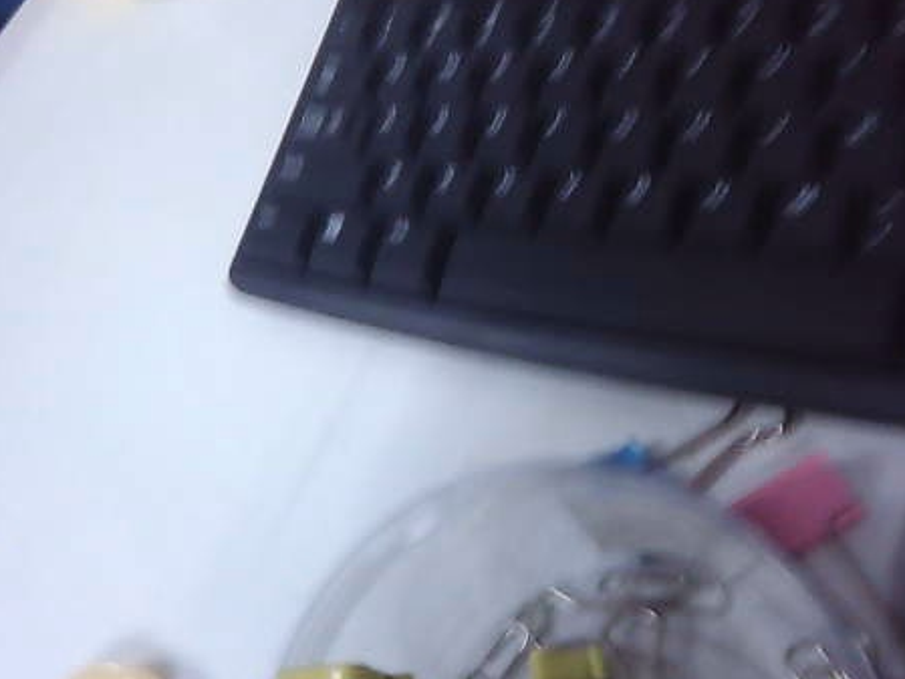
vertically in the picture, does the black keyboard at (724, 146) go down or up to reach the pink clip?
down
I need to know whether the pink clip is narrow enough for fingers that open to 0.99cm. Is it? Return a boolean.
False
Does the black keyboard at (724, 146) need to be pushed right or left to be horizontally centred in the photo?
left
